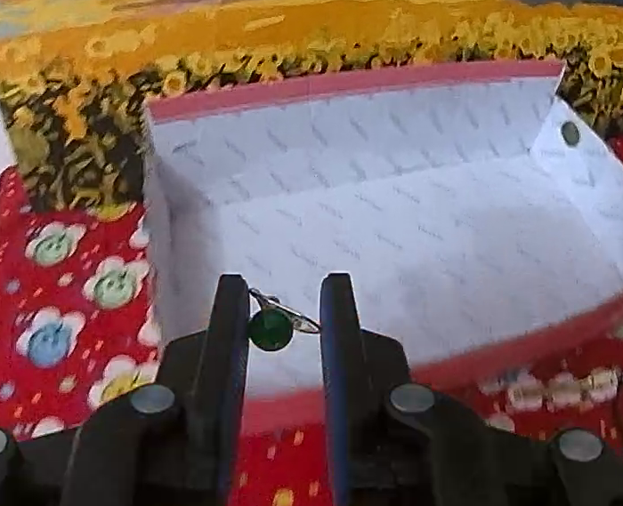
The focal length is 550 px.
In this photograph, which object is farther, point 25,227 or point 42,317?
point 25,227

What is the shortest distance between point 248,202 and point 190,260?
0.194 feet

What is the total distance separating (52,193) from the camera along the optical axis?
0.337 meters

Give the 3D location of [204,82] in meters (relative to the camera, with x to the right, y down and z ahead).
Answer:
(-0.064, -0.101, 0.308)

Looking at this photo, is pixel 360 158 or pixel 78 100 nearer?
pixel 78 100

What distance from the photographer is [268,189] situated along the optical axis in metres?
0.355

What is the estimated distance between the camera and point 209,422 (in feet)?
0.265

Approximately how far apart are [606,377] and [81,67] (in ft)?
1.130

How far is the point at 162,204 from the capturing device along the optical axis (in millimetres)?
319

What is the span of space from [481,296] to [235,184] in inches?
6.61

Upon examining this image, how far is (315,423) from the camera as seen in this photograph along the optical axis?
25.7 centimetres

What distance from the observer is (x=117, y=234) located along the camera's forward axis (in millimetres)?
336

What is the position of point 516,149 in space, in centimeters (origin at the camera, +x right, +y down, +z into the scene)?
(15.4, -7.2, 38.2)

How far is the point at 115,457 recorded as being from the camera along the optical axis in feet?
0.229

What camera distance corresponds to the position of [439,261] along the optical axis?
1.052 feet

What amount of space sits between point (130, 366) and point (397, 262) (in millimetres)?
161

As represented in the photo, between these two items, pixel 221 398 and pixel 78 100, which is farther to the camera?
pixel 78 100
